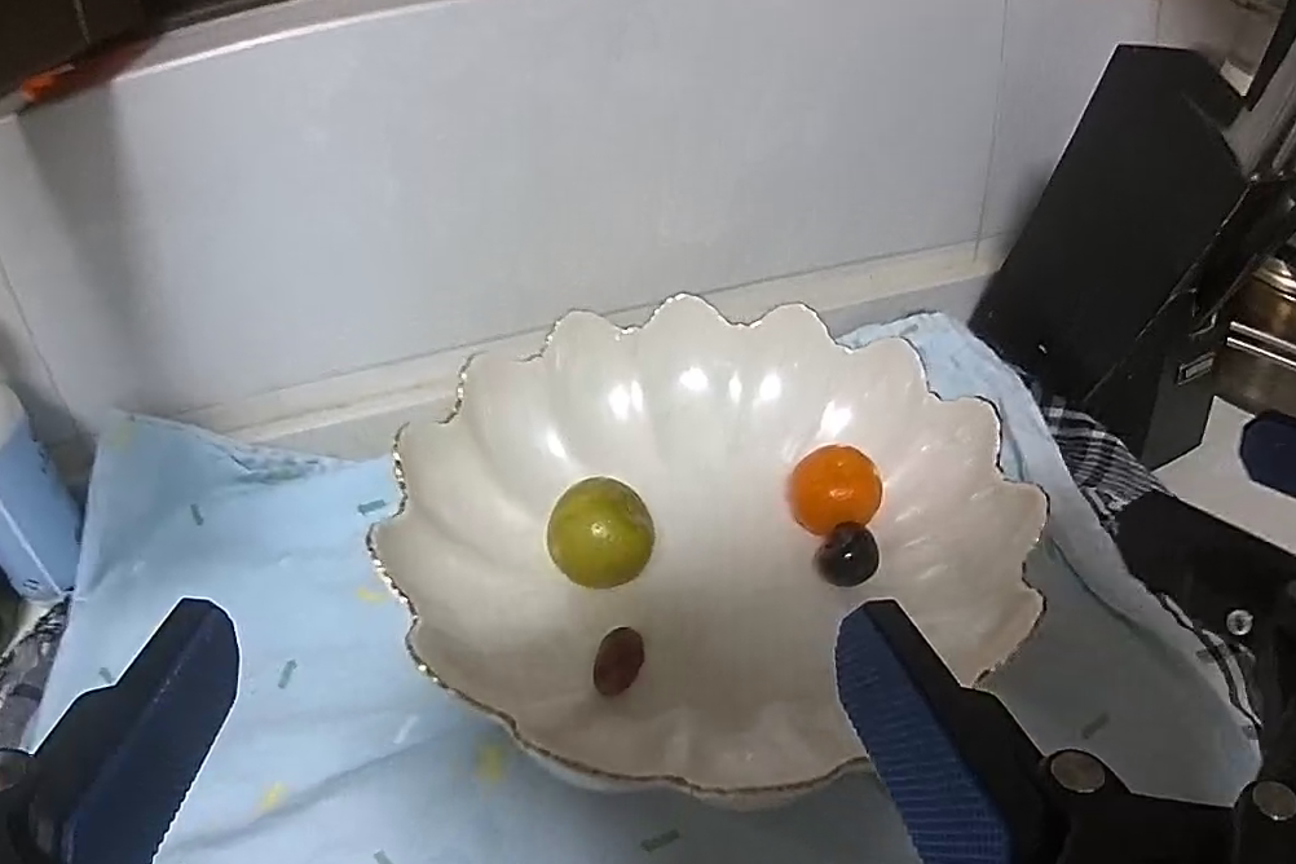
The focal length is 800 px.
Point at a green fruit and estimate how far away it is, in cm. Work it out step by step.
Pixel: (602, 533)
Edges: (561, 495), (640, 573)
Size in pixels = √((640 − 561)² + (573 − 495)²) = 111 px
Physical size ≈ 4.9 cm
Depth = focal length × physical size ÷ size in pixels = 800 × 4.9 ÷ 111 = 35.3 cm
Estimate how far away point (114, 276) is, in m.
0.358
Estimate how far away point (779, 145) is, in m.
0.412
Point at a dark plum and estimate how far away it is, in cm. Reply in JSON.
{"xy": [846, 554], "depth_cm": 32.7}
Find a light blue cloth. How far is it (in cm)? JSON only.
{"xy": [314, 802], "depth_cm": 28.0}
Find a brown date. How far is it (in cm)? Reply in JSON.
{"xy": [618, 658], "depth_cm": 30.7}
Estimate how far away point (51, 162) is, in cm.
31.6
